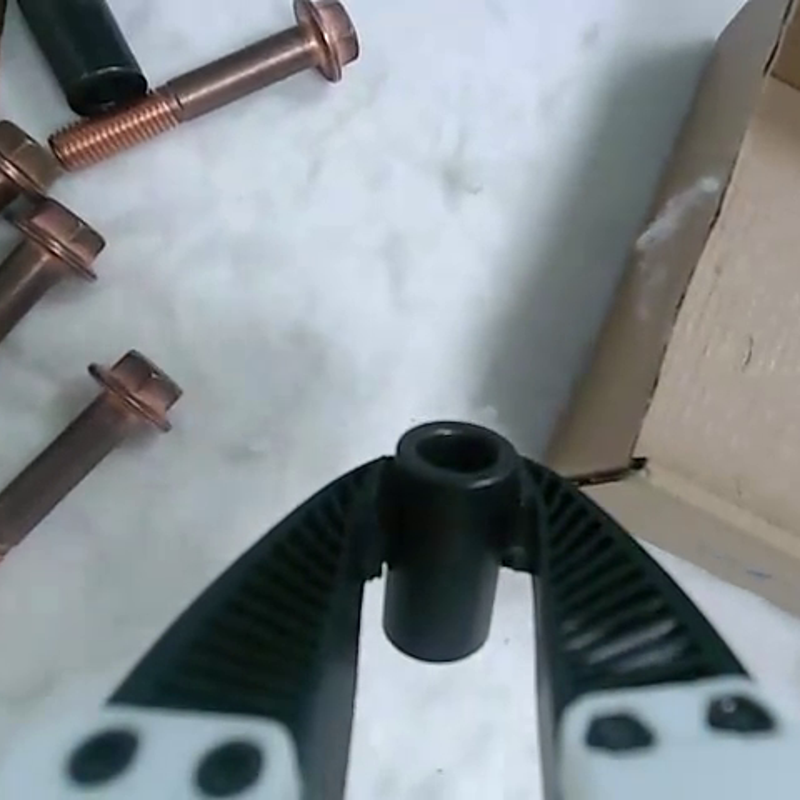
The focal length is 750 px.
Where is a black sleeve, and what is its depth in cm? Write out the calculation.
Position in the image: (439, 575)
Opposite edges: (447, 661), (461, 423)
Span in pixels = √((461 - 447)² + (661 - 423)²) = 238 px
Actual span ≈ 4.1 cm
Distance = focal length · actual span / span in pixels = 750 · 4.1 / 238 = 12.9 cm
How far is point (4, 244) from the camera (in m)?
0.167
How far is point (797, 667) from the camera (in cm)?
18.3
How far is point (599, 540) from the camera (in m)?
0.110
